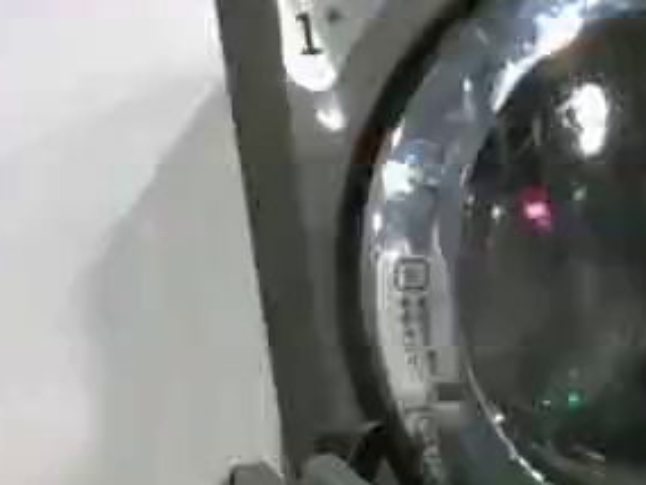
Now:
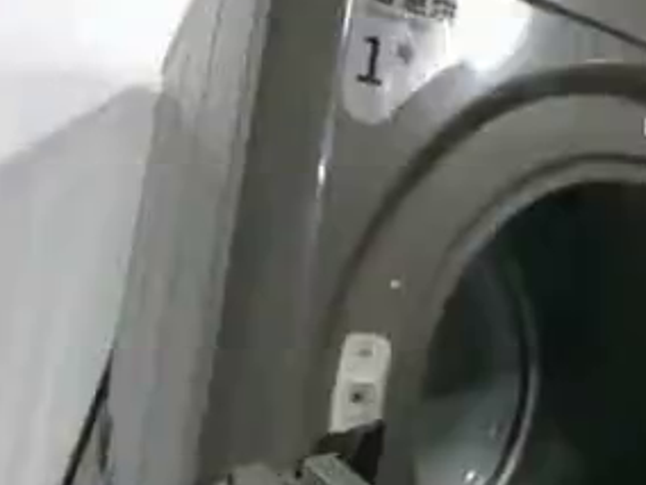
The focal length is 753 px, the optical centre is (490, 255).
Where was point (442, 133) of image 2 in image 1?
[395, 68]
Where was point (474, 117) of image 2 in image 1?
[425, 41]
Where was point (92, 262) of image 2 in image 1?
[246, 231]
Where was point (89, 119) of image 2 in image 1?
[204, 113]
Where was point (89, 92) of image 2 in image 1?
[197, 89]
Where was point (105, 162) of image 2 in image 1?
[229, 145]
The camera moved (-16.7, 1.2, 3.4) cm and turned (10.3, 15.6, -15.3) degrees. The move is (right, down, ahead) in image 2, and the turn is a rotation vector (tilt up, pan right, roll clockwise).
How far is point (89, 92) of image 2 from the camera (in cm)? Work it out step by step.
Same point in image 1: (197, 89)
Lens distortion: small
Without the rotation = (197, 89) rotated by (-10.3, -15.6, 15.3) degrees = (-10, 104)
Disparity in x = -10 − 89 = -99 px
Pixels from centre = -10 − 490 = -500 px
Depth = (focal length × move right − pixels from centre × move ahead) ÷ disparity = (753 × (-16.7) − (-500) × 3.4) ÷ (-99) = (-12575.1 − (-1700)) ÷ (-99) = -10875.1 ÷ (-99) = 109.8 cm
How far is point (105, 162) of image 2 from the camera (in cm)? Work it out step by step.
Same point in image 1: (229, 145)
Lens distortion: small
Without the rotation = (229, 145) rotated by (-10.3, -15.6, 15.3) degrees = (6, 172)
Disparity in x = 6 − 105 = -99 px
Pixels from centre = 6 − 490 = -484 px
Depth = (focal length × move right − pixels from centre × move ahead) ÷ disparity = (753 × (-16.7) − (-484) × 3.4) ÷ (-99) = (-12575.1 − (-1645.6)) ÷ (-99) = -10929.5 ÷ (-99) = 110.4 cm
